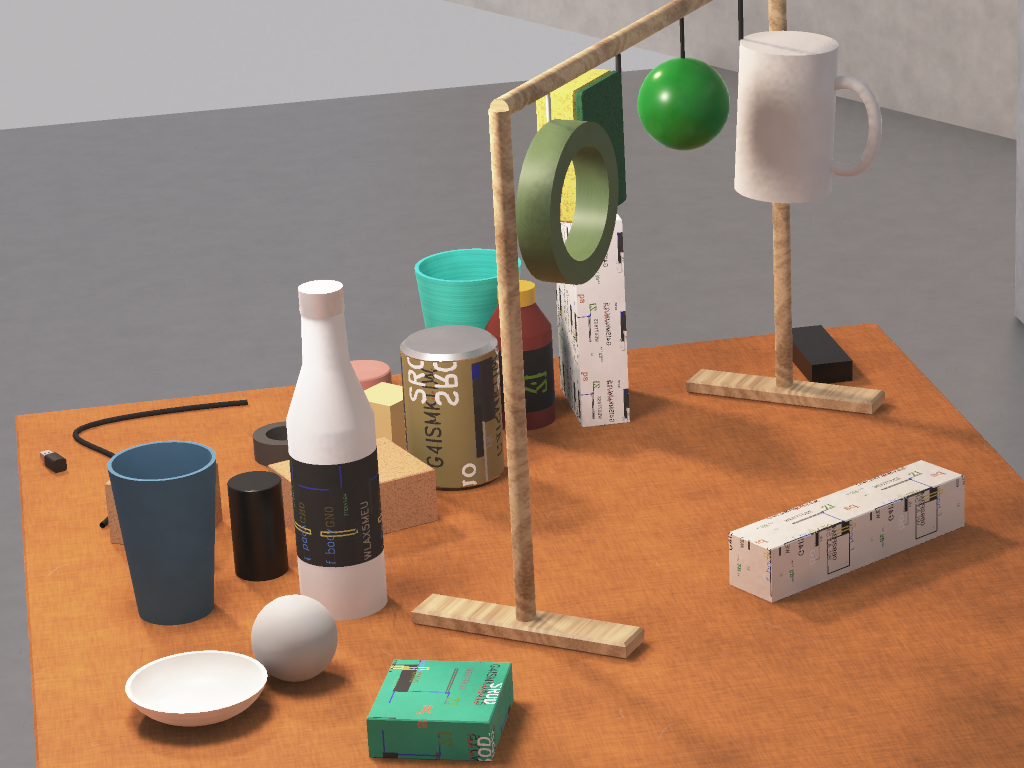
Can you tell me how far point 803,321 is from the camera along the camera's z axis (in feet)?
16.84

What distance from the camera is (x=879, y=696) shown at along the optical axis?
1853 mm

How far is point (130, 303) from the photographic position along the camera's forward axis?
17.770 feet

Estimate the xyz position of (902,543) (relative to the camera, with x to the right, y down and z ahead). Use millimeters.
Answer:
(276, 113, 2062)

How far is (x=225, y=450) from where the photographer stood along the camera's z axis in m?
2.32

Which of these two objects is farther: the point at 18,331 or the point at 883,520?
the point at 18,331

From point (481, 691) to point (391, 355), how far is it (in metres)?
3.26

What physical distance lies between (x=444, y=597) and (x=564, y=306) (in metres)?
0.41

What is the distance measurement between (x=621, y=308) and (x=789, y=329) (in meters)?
0.14

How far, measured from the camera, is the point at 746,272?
17.742 ft

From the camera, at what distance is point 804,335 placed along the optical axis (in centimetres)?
245.0

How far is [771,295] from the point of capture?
207.72 inches

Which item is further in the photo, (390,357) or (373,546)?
(390,357)

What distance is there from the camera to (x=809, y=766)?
5.807ft

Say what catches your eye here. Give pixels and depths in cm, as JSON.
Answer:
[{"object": "bowl", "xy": [196, 687], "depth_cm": 190.5}, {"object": "plug", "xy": [53, 461], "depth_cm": 228.4}]

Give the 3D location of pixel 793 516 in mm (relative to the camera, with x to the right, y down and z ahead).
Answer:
(196, 92, 2031)

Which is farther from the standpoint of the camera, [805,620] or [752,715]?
[805,620]

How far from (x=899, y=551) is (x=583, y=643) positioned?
26.7 cm
